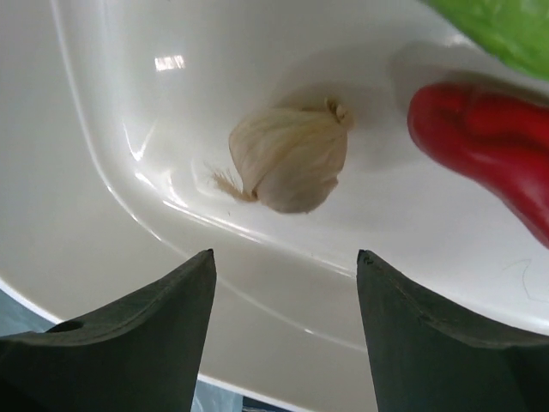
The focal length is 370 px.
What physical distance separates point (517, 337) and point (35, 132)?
6.80 inches

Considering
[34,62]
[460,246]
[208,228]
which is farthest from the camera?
[208,228]

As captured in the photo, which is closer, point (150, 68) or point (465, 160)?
point (465, 160)

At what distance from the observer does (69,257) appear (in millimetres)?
182

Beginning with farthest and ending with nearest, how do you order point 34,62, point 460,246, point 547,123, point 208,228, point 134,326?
point 208,228 > point 460,246 > point 34,62 > point 547,123 > point 134,326

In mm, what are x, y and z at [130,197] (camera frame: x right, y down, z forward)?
(-79, -4, 207)

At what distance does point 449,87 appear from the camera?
4.65 inches

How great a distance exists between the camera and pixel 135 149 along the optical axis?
19.4 centimetres

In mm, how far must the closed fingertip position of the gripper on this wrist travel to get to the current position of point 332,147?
49

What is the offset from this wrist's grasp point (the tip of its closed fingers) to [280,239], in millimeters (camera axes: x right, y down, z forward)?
(6, 0, 69)

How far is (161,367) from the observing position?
8.8cm

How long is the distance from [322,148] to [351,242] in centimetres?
8.9

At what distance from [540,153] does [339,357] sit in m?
0.14

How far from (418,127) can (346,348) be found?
0.14m

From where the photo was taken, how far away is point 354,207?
18.8cm

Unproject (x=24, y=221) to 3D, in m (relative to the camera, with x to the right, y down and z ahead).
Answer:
(-0.106, 0.006, 0.161)

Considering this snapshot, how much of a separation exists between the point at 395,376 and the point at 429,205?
10.2 cm

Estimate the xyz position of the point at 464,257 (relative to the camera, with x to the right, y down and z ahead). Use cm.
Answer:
(10.2, 2.8, 19.5)

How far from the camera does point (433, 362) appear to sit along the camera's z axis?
69 millimetres

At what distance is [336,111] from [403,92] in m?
0.03

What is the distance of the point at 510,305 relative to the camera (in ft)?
0.70

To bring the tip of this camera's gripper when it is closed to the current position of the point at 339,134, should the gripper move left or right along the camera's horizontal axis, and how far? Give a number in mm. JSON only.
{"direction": "right", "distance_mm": 26}

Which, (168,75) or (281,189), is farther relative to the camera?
(168,75)

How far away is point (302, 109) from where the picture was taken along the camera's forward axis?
15.7cm

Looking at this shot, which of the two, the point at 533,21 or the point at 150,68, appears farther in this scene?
the point at 150,68

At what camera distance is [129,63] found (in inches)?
6.37

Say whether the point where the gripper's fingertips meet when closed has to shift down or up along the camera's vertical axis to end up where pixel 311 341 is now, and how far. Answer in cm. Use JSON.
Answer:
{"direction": "down", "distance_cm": 5.6}
